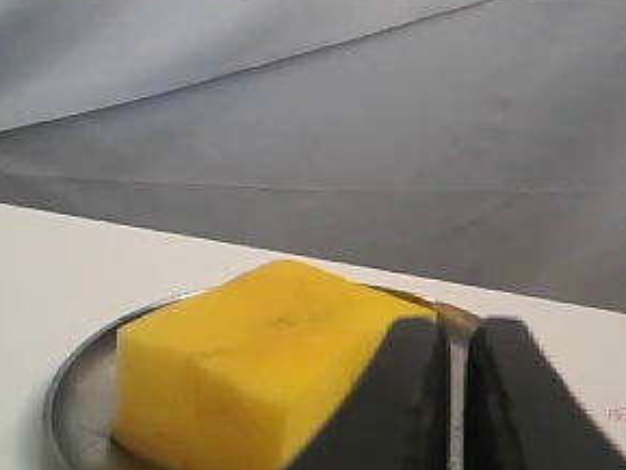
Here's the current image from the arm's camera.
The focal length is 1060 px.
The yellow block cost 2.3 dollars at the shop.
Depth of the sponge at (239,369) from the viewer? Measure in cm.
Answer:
Approximately 47.8 cm.
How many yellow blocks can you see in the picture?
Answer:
Just one
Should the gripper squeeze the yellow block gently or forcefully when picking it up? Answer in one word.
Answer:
Gently
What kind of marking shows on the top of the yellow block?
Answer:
A faint dark smudge
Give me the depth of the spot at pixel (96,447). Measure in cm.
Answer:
Approximately 52.6 cm.
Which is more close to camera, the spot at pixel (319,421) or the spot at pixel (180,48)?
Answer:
The spot at pixel (319,421).
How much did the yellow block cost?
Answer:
The yellow block cost 2.3 dollars.
